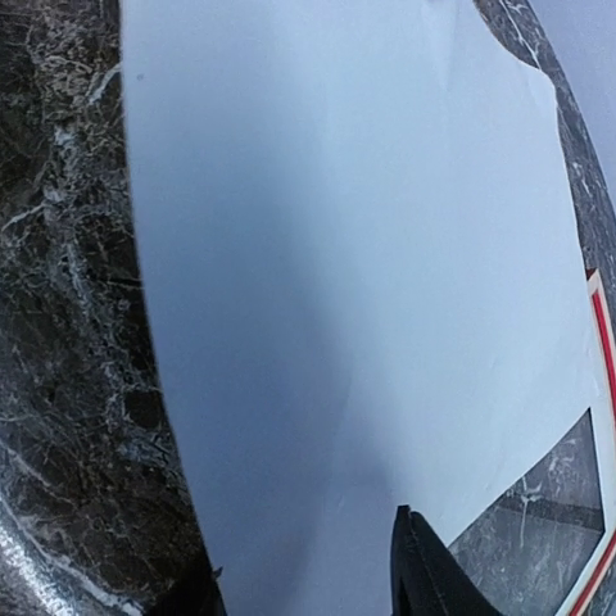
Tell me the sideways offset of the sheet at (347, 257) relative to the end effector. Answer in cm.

The TCP must translate sideways to align with the sheet at (347, 257), by 1.1 centimetres right.

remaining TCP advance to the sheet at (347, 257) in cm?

The gripper's remaining advance to be level with the sheet at (347, 257) is 13.9 centimetres.

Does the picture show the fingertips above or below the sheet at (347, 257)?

The fingertips appear below the sheet at (347, 257) in the picture.

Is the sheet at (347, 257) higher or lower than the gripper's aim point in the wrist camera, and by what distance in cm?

Measured in the wrist cam image, the sheet at (347, 257)'s vertical distance from the end effector's aim line is 1.9 centimetres up.

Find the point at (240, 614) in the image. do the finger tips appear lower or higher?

The finger tips are higher in the image.

